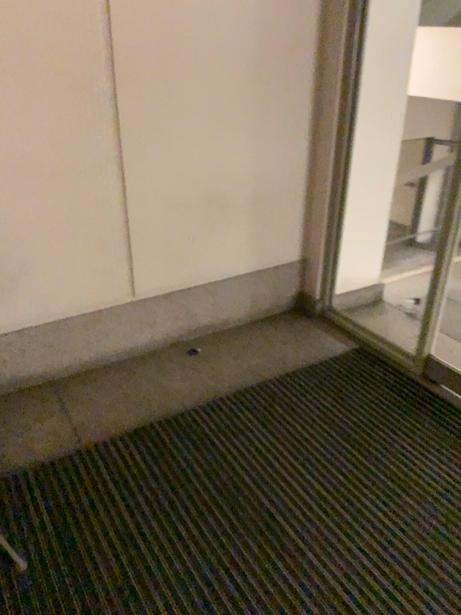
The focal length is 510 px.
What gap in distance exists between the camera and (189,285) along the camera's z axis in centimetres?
248

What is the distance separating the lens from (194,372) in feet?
7.68

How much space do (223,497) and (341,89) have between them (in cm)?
182

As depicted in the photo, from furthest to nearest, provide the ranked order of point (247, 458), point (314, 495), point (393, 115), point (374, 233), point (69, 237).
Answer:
point (374, 233)
point (393, 115)
point (69, 237)
point (247, 458)
point (314, 495)

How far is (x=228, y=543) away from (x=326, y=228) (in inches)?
64.4

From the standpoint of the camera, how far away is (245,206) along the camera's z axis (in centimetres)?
245

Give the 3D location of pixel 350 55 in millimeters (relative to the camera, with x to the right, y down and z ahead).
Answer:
(529, -1073, 2252)

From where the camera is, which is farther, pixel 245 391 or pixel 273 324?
pixel 273 324

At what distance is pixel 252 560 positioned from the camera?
1.50 metres

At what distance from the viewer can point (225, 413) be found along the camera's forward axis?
2.09m

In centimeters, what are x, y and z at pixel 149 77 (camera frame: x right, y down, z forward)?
(-31, -85, 196)

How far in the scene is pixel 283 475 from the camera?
5.90 ft

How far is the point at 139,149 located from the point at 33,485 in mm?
1306

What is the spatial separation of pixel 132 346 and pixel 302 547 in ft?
4.04

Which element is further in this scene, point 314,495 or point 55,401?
point 55,401

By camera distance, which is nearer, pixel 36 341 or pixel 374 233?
pixel 36 341

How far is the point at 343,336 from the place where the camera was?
8.61ft

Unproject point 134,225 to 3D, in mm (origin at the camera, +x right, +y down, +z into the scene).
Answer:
(-404, -318, 2186)

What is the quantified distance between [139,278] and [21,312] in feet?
1.69

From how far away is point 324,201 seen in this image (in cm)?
260

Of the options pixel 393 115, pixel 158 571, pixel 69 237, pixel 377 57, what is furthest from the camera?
pixel 393 115

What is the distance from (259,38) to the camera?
2.14 m

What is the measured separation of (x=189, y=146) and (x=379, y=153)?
103cm
